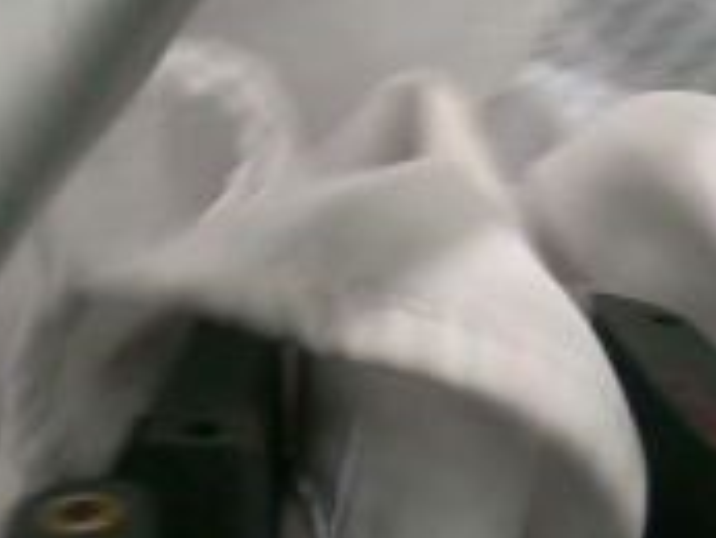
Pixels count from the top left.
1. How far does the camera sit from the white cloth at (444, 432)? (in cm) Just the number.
8.7
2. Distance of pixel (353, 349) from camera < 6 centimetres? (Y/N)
N
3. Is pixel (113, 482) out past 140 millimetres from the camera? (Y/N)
N
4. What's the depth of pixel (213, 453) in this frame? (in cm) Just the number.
7.5
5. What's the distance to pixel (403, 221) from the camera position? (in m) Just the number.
0.103
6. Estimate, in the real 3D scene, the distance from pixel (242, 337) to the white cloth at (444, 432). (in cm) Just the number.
2.5
